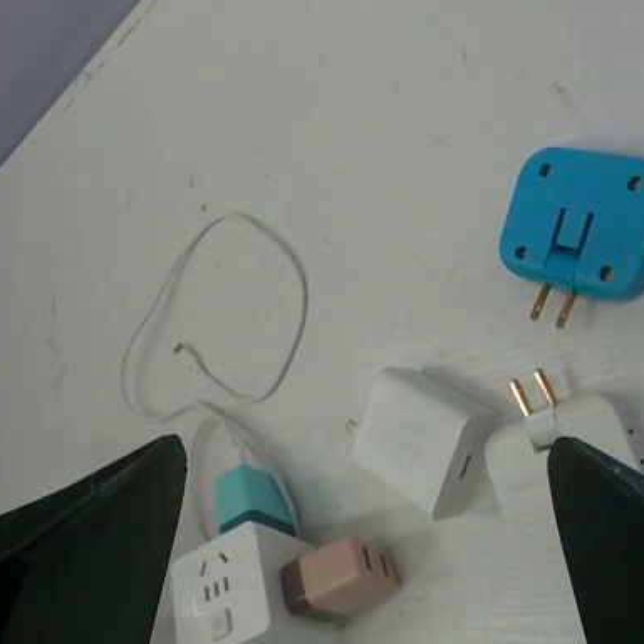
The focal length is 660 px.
Rotate the picture so its left edge becomes the top. Is the bright blue plug at x=586, y=228 now below or above the flat white square plug at x=426, y=438?
Answer:
Below.
Working rightmost-first in the camera view, which should be grasped before the other, the flat white square plug at x=426, y=438 or the bright blue plug at x=586, y=228?
Answer:
The bright blue plug.
